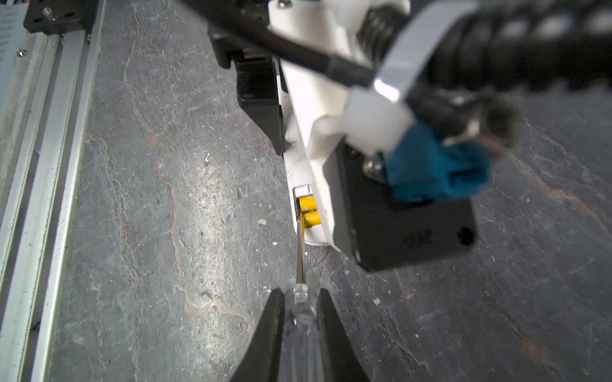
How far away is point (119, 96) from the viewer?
217 mm

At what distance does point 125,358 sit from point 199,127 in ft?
0.575

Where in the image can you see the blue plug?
(437, 172)

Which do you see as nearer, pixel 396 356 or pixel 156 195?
pixel 396 356

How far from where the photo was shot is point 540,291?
0.501ft

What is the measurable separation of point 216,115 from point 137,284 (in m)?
0.147

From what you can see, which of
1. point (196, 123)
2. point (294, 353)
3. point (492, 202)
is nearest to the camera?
point (294, 353)

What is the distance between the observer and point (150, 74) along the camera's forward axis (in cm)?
22.3

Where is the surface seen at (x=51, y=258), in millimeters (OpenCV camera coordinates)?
(-203, 58, 174)

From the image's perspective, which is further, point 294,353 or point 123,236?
point 123,236

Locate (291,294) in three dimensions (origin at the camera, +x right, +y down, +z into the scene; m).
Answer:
(-0.004, 0.043, 0.087)

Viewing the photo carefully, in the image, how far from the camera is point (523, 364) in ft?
0.463

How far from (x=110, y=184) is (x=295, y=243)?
17.1 cm

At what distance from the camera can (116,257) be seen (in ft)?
0.561

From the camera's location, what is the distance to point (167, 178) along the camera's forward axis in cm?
18.9

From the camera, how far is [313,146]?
0.068m

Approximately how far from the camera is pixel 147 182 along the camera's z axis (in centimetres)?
18.9
